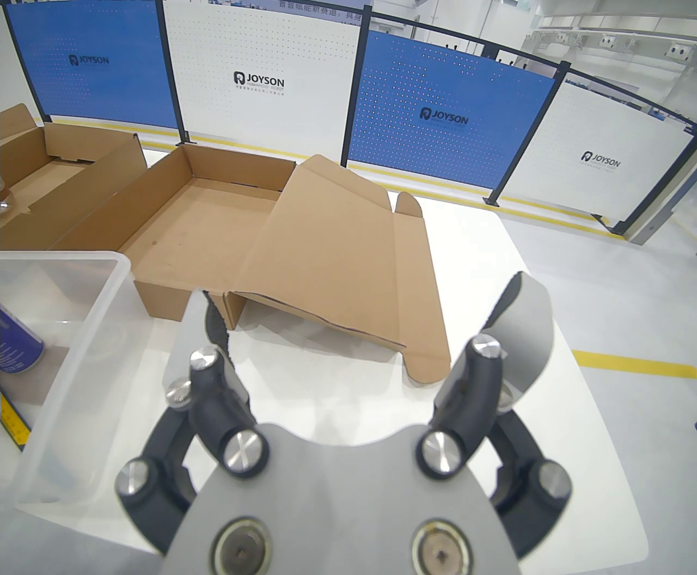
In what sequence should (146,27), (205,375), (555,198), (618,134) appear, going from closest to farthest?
(205,375) → (146,27) → (618,134) → (555,198)

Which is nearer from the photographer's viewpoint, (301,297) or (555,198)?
(301,297)

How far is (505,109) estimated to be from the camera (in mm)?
1946

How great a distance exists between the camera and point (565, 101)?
6.044 ft

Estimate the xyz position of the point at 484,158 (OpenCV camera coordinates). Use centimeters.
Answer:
(119.4, -103.4, 223.5)

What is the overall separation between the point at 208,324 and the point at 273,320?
0.752ft

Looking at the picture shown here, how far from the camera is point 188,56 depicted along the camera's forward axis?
6.115 feet

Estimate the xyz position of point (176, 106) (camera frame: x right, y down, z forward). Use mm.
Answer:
(-1477, -1461, 2125)

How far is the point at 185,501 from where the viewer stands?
6.3cm

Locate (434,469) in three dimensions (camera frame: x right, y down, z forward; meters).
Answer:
(0.018, 0.040, 0.053)

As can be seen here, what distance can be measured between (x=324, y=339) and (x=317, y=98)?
230.3 cm

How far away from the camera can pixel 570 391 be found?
312mm

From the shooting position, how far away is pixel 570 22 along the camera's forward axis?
202.0cm

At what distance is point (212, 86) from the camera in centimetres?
201.3

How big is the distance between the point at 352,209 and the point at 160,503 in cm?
43.2

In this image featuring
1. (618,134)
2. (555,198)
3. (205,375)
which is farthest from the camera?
(555,198)

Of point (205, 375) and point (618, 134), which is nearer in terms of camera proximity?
point (205, 375)

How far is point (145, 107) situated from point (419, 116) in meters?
2.361

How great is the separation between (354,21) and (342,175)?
2041 mm

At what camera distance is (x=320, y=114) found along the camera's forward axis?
2.122 m

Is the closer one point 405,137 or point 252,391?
point 252,391

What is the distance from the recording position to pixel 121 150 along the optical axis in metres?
0.428

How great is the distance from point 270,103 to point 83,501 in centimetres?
252.7
